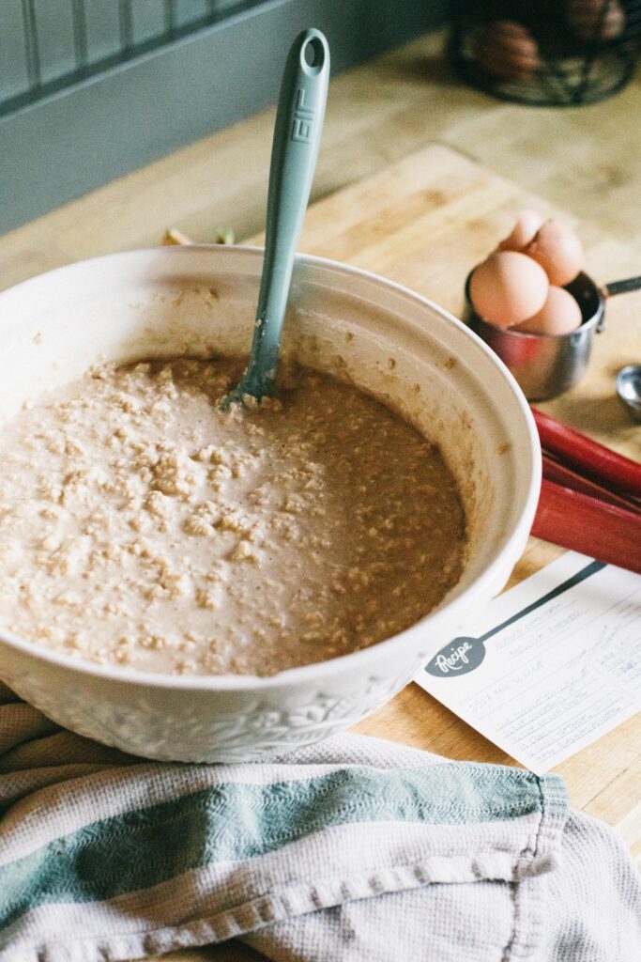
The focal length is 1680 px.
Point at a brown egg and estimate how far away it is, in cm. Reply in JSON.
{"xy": [508, 287], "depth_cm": 104.6}
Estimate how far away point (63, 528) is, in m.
0.866
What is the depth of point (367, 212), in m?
1.226
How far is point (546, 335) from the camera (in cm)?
105.0
